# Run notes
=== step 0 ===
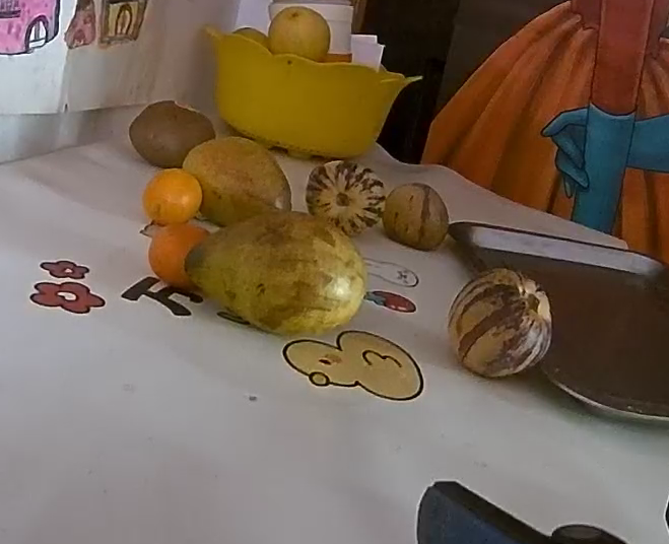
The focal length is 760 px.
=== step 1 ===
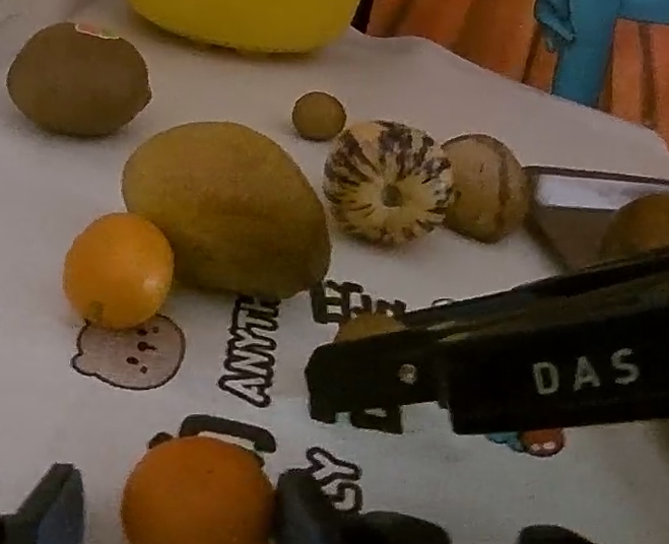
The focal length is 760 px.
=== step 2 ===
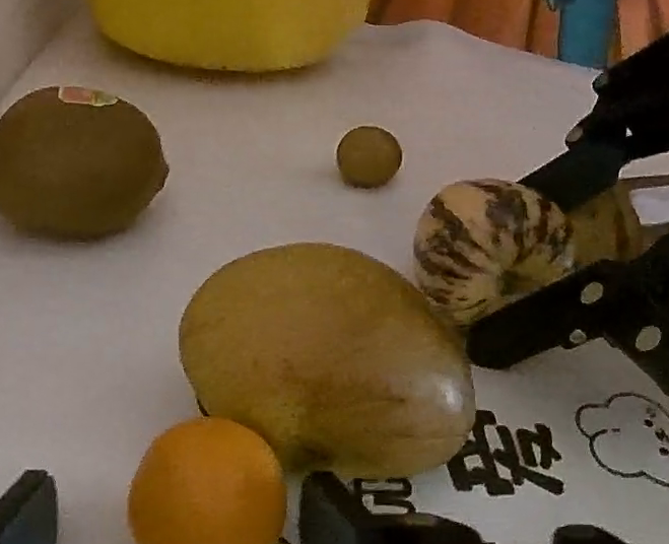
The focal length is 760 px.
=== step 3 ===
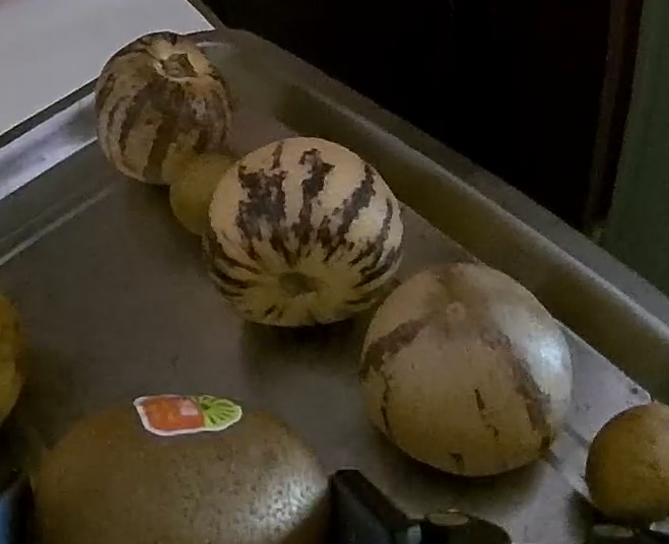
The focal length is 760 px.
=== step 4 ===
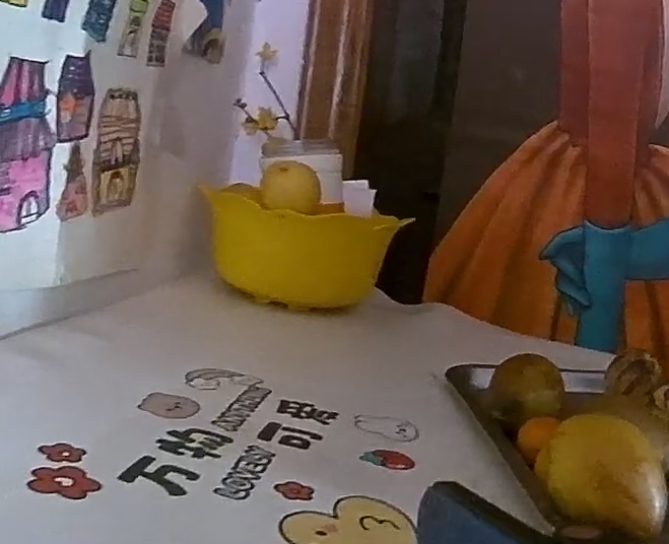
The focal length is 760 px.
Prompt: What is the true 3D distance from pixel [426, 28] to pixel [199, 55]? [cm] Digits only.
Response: 44.6

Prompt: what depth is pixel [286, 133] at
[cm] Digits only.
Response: 80.3

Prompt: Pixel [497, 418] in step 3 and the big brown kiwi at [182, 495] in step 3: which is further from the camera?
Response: pixel [497, 418] in step 3

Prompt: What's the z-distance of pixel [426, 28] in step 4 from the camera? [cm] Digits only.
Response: 105.5

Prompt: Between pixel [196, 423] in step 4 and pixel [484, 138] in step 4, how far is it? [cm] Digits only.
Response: 77.2

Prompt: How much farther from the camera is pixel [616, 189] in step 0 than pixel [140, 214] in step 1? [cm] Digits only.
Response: 82.4

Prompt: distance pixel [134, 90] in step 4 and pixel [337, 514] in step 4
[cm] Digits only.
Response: 40.7

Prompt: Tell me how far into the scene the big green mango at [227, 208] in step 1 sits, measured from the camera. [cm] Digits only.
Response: 22.7

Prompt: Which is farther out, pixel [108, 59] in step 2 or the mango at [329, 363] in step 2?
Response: pixel [108, 59] in step 2

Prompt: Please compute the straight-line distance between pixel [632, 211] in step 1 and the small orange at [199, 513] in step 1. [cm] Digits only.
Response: 24.4

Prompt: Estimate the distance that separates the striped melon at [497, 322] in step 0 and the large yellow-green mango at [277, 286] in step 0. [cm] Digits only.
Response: 10.2

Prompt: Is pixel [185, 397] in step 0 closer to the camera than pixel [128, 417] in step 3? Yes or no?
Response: no

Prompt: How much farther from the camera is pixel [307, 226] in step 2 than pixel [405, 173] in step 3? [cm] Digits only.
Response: 4.6

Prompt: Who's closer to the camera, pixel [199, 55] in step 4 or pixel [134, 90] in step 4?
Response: pixel [134, 90] in step 4

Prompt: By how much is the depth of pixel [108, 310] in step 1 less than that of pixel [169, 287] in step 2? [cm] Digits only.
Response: 3.4

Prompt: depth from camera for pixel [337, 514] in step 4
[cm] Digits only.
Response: 32.8

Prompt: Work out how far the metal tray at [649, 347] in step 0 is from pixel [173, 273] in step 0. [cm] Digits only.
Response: 30.4

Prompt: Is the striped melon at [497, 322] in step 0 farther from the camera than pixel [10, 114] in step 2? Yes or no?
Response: yes

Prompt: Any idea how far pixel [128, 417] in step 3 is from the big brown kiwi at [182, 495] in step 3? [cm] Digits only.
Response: 2.1

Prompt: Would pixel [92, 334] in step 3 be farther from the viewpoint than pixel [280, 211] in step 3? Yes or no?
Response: yes

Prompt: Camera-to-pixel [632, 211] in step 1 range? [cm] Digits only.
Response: 31.2

